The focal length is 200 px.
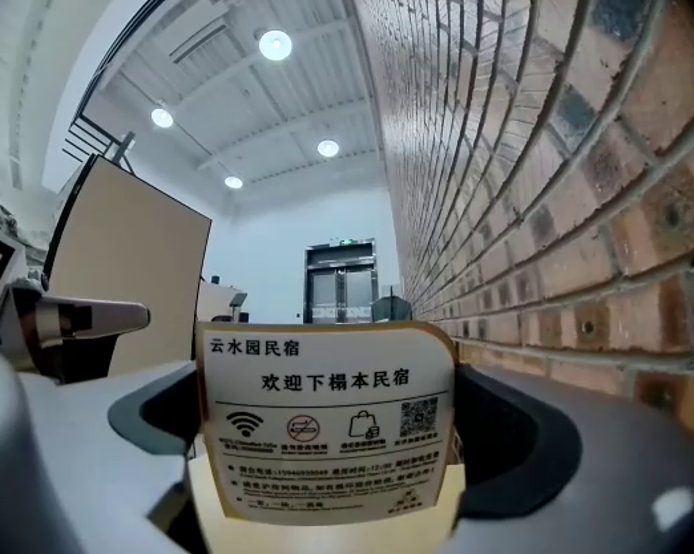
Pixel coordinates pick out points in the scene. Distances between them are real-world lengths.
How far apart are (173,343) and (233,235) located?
19.568 feet

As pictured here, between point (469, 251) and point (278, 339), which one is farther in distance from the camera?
point (469, 251)

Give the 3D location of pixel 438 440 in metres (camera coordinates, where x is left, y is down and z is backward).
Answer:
(-0.045, 0.078, -0.078)

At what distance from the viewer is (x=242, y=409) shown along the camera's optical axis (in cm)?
7.3

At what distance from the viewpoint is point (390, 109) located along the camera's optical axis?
1428 millimetres

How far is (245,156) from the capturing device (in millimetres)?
4909

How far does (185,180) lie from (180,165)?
45.6 cm

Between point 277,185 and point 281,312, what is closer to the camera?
point 281,312

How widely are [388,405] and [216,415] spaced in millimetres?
78

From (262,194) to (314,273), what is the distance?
11.167ft

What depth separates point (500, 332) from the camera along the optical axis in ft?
1.028

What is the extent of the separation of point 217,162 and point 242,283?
3.877 meters

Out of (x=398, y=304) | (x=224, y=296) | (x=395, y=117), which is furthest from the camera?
(x=224, y=296)

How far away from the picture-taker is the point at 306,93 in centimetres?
350.4

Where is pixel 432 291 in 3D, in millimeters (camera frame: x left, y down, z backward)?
(-422, 74, -952)

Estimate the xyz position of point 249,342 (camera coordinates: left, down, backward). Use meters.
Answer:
(0.042, 0.029, -0.079)

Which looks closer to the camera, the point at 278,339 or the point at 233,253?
the point at 278,339

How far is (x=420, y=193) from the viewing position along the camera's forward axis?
3.105ft

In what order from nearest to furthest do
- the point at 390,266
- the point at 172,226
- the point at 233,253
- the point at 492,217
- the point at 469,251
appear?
the point at 492,217
the point at 469,251
the point at 172,226
the point at 390,266
the point at 233,253

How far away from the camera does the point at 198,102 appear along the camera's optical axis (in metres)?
2.968

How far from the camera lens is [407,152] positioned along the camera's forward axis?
3.542ft

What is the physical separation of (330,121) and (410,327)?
5840 mm

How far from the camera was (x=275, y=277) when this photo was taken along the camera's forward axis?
539.1cm
